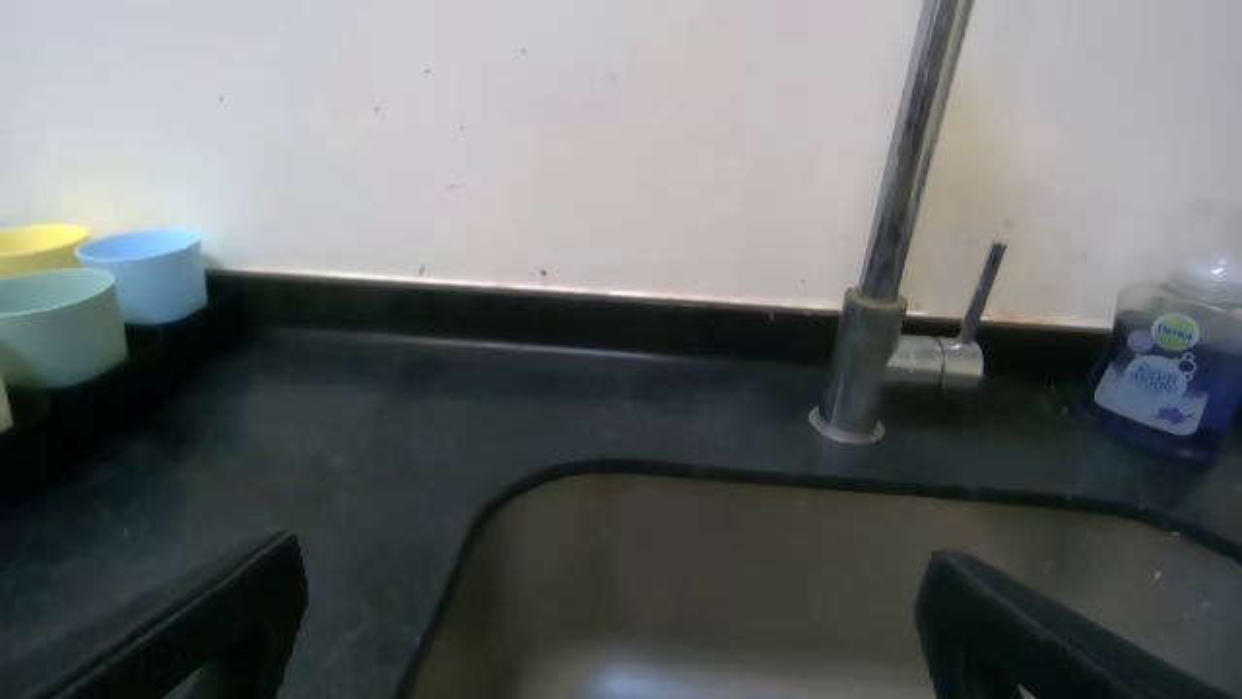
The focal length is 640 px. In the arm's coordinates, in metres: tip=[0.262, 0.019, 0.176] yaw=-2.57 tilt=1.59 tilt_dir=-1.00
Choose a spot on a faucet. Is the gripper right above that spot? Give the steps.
Faucet: at (882, 356)
Where the gripper would land: below the image
Error right in the image: about 0.158 m
Error up in the image: about 0.273 m
Image right, in the arm's axes = (cos(yaw), sin(yaw)) = (cos(-2.57), sin(-2.57)) = (-0.841, -0.541)
Image up, in the arm's axes = (-sin(yaw), cos(yaw)) = (0.541, -0.841)
Move = error right * image right + error up * image up = 0.158 * (-0.841, -0.541) + 0.273 * (0.541, -0.841) = (0.015, -0.315) m
New position = tip + move = (0.262, 0.019) + (0.015, -0.315) = (0.277, -0.296) m
Length of the move = sqrt(0.015^2 + (-0.315)^2) = 0.315 m
Lined up (within 0.02 m)? 0.315 >= 0.02, so no
